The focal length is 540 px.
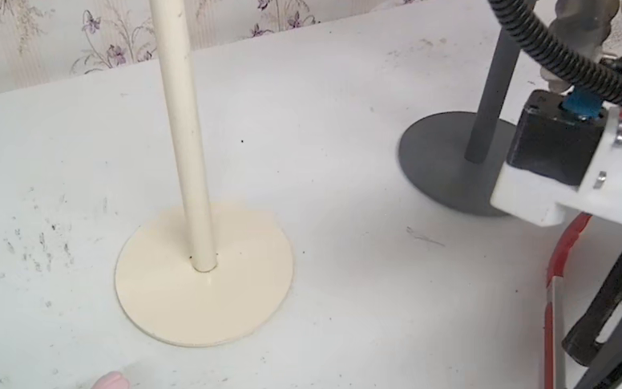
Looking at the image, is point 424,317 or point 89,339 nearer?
point 89,339

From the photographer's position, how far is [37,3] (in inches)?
22.75

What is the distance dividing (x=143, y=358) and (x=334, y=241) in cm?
17.3

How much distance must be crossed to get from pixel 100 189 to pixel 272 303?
0.200 m

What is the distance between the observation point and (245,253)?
430 millimetres

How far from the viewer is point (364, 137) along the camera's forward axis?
1.789 ft

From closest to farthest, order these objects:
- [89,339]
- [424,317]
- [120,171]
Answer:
[89,339], [424,317], [120,171]

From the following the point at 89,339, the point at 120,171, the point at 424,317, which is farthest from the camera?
the point at 120,171

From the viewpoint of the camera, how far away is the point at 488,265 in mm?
436

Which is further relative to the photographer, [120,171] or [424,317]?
[120,171]

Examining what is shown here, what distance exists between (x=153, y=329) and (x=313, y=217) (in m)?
0.161

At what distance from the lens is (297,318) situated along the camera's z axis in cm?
39.1

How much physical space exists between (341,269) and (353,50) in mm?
321

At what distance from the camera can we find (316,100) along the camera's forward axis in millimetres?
587

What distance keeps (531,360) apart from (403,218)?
144mm

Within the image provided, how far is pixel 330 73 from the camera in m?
0.626

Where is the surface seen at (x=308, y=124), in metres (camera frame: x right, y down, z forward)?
(-0.006, -0.065, 0.556)

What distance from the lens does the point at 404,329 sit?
15.36 inches

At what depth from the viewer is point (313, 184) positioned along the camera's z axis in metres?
0.494

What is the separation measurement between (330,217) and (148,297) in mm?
164

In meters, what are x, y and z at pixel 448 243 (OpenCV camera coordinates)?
(0.109, 0.039, 0.451)

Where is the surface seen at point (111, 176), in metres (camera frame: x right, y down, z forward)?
(-0.188, -0.015, 0.490)
